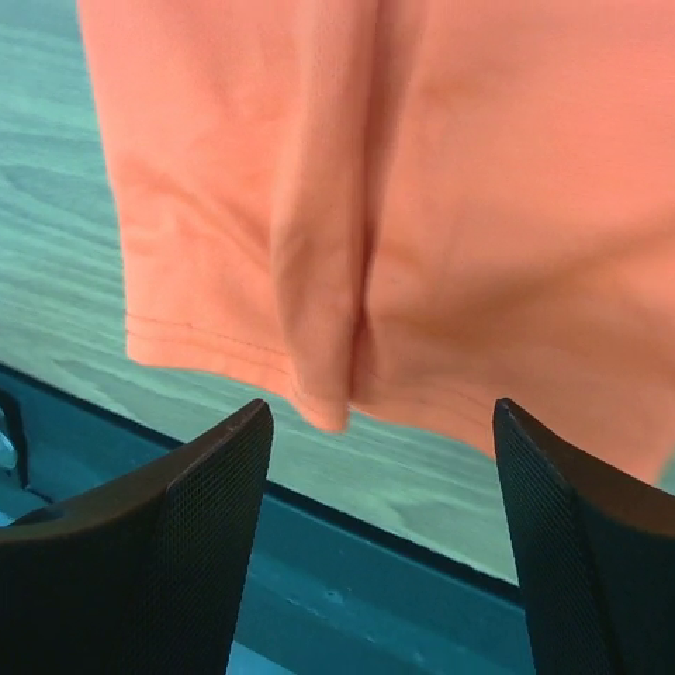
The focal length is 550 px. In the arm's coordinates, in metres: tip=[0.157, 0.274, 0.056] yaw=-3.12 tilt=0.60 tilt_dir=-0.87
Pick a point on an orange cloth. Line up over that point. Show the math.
Orange cloth: at (405, 211)
Where the gripper would land: (427, 358)
Offset right in the image: about -0.008 m
Offset up in the image: about 0.047 m
Image right, in the arm's axes = (cos(yaw), sin(yaw)) = (cos(-3.12), sin(-3.12)) = (-1.000, -0.022)
Image up, in the arm's axes = (-sin(yaw), cos(yaw)) = (0.022, -1.000)
Move = offset right * image right + offset up * image up = -0.008 * (-1.000, -0.022) + 0.047 * (0.022, -1.000) = (0.009, -0.047) m
New position = tip + move = (0.157, 0.274) + (0.009, -0.047) = (0.166, 0.227) m
Length of the move = sqrt(0.009^2 + (-0.047)^2) = 0.048 m
Lined up to begin with (within 0.02 m)? 0.048 >= 0.02, so no
